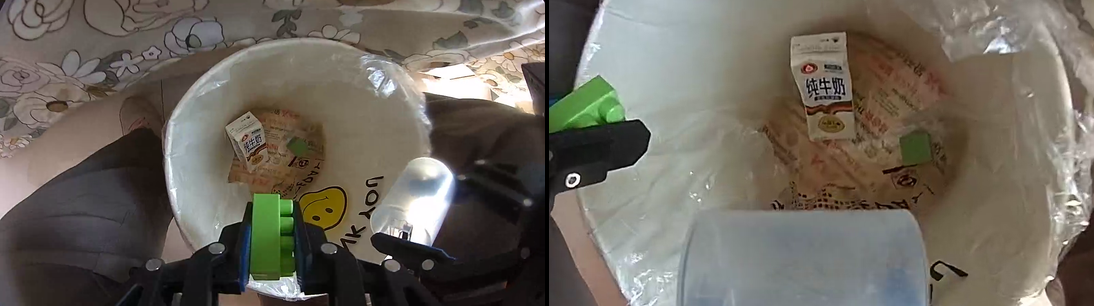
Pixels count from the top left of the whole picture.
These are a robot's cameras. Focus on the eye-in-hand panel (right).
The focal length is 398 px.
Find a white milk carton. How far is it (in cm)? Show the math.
Location: (823, 89)
Edges: (798, 90), (851, 85)
Size in pixels = sqrt((851 - 798)**2 + (90 - 85)**2) = 53 px
Actual size ~ 4.6 cm
Depth = focal length * actual size / size in pixels = 398 * 4.6 / 53 = 34.5 cm
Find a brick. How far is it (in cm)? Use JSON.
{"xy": [571, 115], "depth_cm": 11.8}
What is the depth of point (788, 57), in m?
0.347
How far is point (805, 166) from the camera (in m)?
0.422
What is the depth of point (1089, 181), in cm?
11.3
